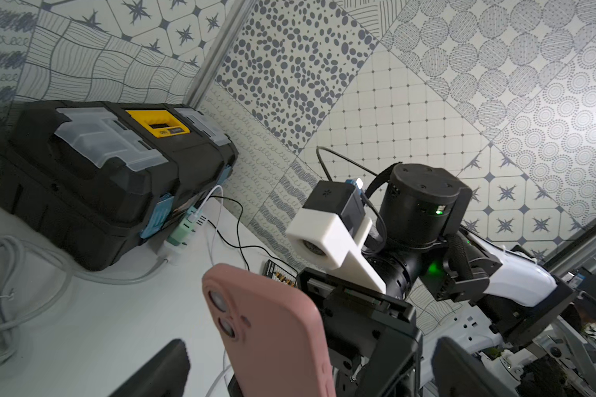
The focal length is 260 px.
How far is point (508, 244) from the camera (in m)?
0.702
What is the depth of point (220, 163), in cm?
62.6
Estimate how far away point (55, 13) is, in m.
0.394
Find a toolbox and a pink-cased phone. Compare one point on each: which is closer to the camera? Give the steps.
Toolbox: at (107, 170), depth ≈ 36.1 cm
Pink-cased phone: at (265, 314), depth ≈ 11.6 cm
Comparison: 11.6 < 36.1
Closer to the camera: pink-cased phone
